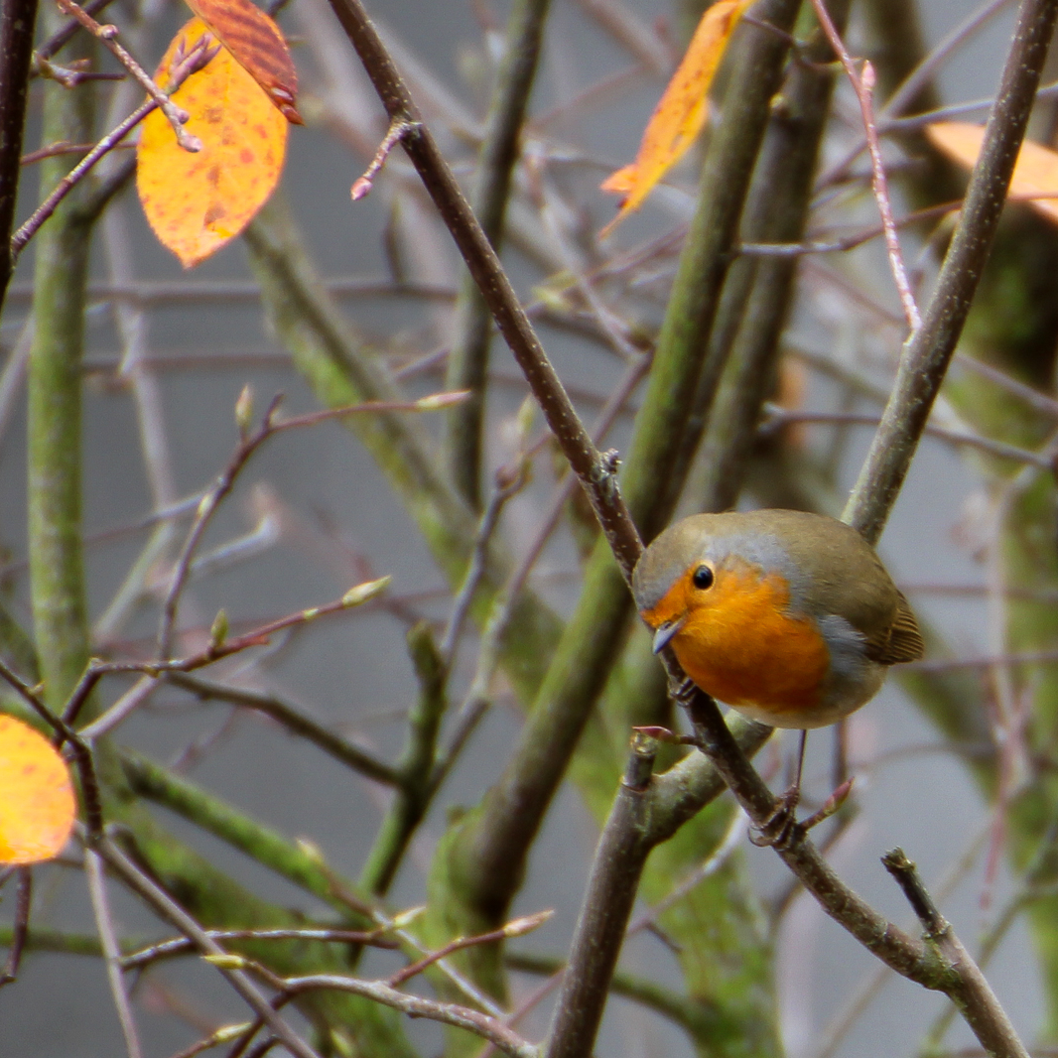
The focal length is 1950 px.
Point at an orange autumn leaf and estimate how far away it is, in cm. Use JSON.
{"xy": [216, 169], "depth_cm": 57.0}
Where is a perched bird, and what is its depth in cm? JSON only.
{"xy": [776, 611], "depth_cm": 68.2}
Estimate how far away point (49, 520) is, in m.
0.872
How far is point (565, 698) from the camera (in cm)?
79.5
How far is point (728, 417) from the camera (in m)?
0.883
